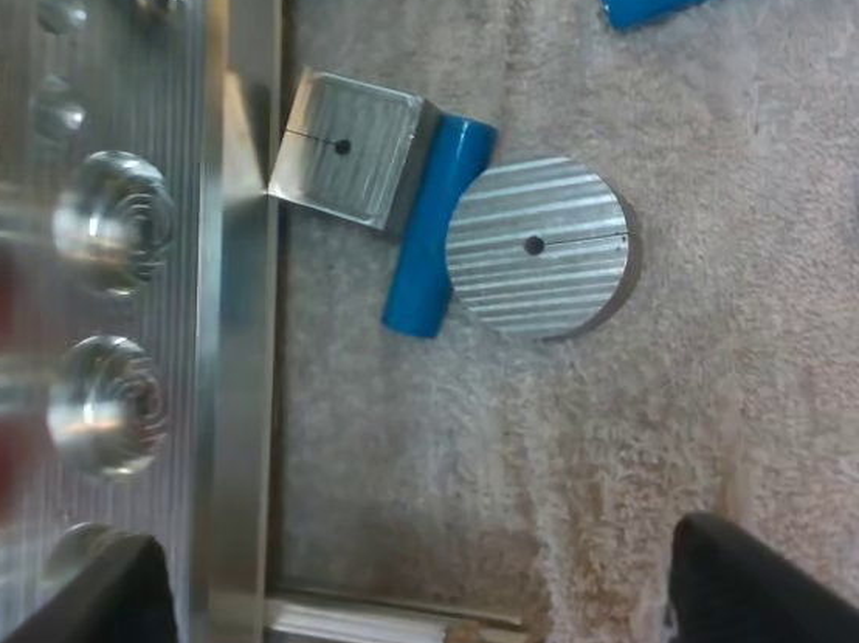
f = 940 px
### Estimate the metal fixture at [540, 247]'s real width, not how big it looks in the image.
5.0 centimetres

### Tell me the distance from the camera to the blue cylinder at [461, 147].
26.9 centimetres

